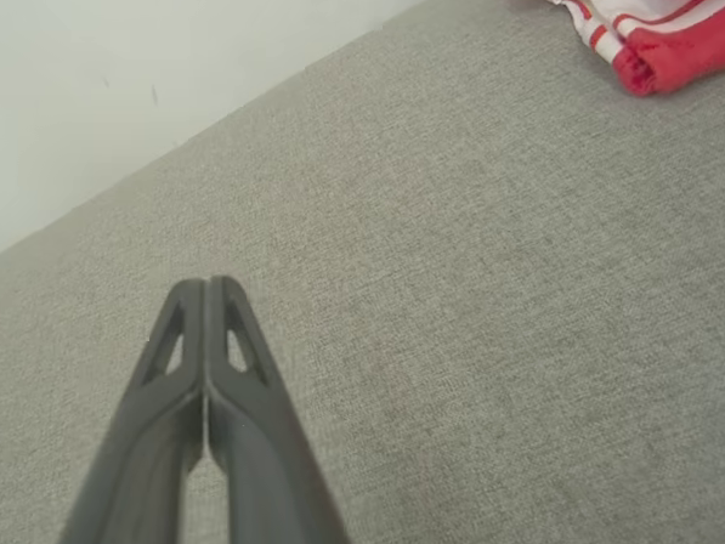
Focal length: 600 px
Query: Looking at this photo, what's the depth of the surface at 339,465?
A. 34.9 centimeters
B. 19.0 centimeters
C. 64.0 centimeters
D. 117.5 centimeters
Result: B.
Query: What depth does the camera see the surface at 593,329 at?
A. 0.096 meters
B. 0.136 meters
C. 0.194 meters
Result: C.
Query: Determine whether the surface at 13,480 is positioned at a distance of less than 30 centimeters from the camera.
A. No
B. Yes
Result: B.
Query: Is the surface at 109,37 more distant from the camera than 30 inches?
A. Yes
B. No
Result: B.
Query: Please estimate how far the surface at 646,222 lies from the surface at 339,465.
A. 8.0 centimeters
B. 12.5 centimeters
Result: B.
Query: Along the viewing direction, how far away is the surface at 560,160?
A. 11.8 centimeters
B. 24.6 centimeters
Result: B.
